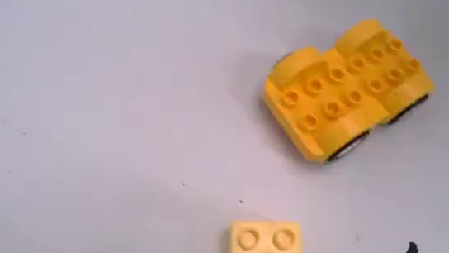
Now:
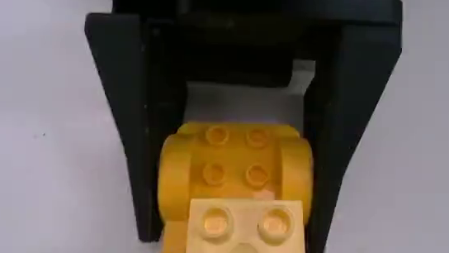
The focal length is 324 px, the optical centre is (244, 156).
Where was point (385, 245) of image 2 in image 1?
[438, 114]
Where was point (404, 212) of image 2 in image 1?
out of view
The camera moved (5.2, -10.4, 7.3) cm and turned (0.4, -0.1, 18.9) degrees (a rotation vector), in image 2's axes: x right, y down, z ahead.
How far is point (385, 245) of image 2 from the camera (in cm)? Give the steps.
In image 1: (438, 114)
Lens distortion: small
With the camera's turn undone = (438, 114) rotated by (-0.4, 0.1, -18.9) degrees = (415, 56)
Parallax in y = 56 − 245 = -189 px
Pixels from centre = 56 − 156 = -100 px
Depth = (focal length × move down − pixels from centre × move ahead) ÷ parallax = (324 × (-10.4) − (-100) × 7.3) ÷ (-189) = (-3369.6 − (-730)) ÷ (-189) = -2639.6 ÷ (-189) = 14.0 cm
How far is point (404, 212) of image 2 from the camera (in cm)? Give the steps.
In image 1: out of view, so can't triangulate
Estimated depth ≈ 14.3 cm
